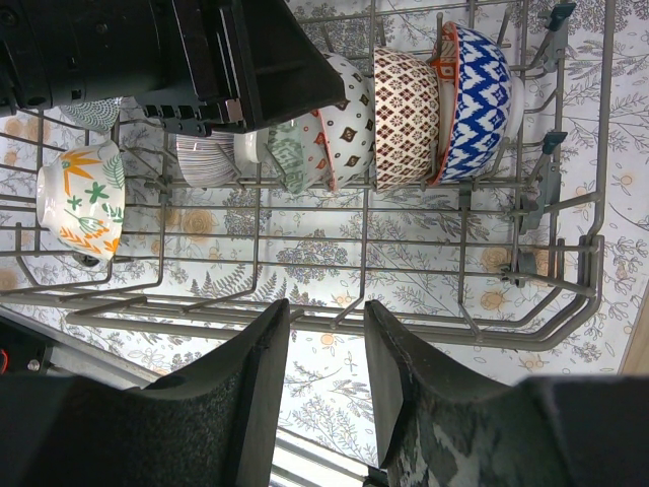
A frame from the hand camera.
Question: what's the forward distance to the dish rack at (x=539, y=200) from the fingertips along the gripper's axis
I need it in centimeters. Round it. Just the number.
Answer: 14

